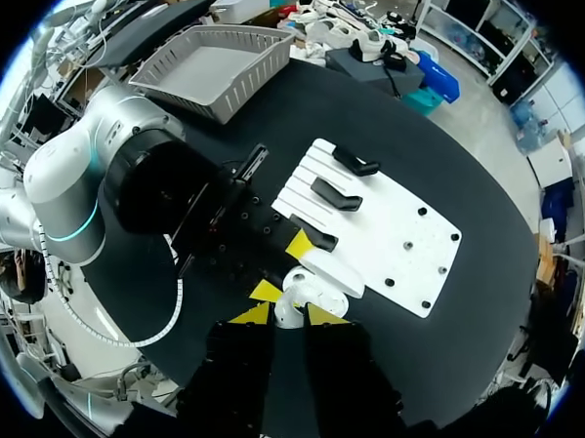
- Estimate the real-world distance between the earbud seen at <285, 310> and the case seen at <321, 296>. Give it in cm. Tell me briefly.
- Around 2.7 cm.
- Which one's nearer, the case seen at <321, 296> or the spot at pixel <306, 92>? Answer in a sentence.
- Pretty sure it's the case seen at <321, 296>.
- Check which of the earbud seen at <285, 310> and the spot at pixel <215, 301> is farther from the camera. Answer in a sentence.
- My answer is the spot at pixel <215, 301>.
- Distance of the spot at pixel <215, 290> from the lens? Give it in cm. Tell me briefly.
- About 28.3 cm from the camera.
